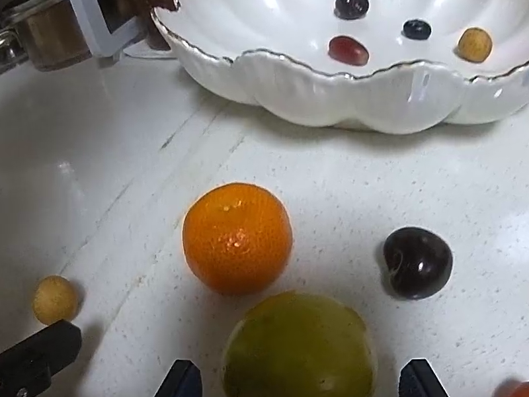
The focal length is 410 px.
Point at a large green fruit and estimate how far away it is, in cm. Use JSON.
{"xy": [299, 364], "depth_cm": 10.7}
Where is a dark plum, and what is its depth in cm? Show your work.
Position in the image: (417, 257)
Opposite edges: (410, 227), (427, 296)
Size in the image = √((427 - 410)² + (296 - 227)²) = 71 px
True size ≈ 2.8 cm
Depth = focal length × true size / size in the image = 410 × 2.8 / 71 = 16.2 cm
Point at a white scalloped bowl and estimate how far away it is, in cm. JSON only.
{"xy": [252, 32], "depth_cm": 29.5}
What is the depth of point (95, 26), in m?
0.297
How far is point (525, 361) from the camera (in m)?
0.140
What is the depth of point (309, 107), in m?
0.184
